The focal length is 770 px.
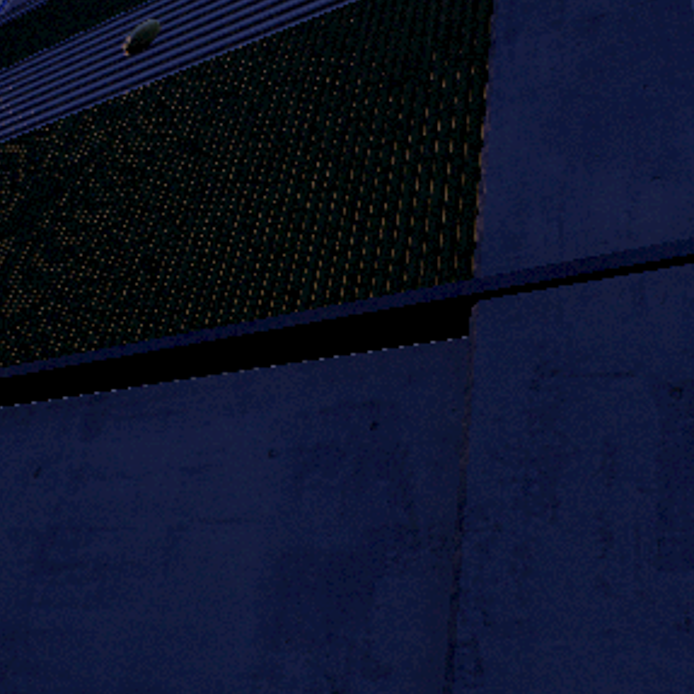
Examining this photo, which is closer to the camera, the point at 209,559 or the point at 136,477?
the point at 209,559

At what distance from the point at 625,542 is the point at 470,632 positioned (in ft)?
1.74

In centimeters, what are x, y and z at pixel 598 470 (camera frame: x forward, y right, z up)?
(247, 78, -38)

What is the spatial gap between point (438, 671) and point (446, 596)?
0.24 m

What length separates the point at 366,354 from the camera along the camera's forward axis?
3.48m

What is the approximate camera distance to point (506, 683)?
2.26 m

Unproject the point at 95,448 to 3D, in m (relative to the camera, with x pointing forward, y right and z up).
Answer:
(4.00, -1.31, -0.52)

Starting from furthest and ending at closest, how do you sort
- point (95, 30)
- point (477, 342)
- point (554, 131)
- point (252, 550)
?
point (95, 30) > point (554, 131) > point (252, 550) > point (477, 342)

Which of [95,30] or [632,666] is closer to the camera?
[632,666]

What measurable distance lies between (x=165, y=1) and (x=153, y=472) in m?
5.14

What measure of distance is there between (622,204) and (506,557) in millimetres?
1437

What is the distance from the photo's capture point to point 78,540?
145 inches

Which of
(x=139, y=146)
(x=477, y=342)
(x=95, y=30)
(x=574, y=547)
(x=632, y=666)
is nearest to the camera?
(x=632, y=666)

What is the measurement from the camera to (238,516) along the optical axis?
3.32 m

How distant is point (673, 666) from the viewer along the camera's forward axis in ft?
6.86

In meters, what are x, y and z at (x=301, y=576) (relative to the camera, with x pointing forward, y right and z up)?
(3.01, -0.18, -0.88)

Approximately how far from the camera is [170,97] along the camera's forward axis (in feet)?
19.3

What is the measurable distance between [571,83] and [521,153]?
0.44 meters

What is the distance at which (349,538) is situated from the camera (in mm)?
3005

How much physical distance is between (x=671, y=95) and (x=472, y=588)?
215 cm

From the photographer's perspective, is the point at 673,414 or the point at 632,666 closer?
the point at 632,666

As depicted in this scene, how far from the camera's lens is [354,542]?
298 cm

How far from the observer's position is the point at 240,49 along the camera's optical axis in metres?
5.76
